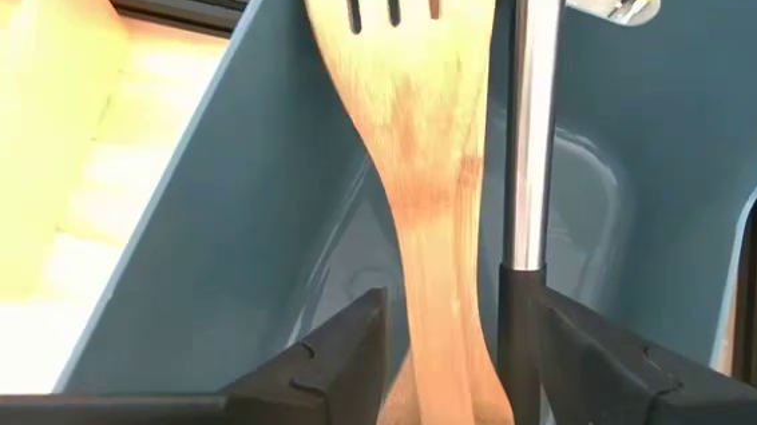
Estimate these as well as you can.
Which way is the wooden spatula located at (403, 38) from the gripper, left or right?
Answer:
Left.
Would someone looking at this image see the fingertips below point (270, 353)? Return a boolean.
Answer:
False.
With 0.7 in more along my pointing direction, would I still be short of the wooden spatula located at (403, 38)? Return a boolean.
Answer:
True
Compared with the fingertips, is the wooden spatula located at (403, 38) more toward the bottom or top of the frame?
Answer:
Top.
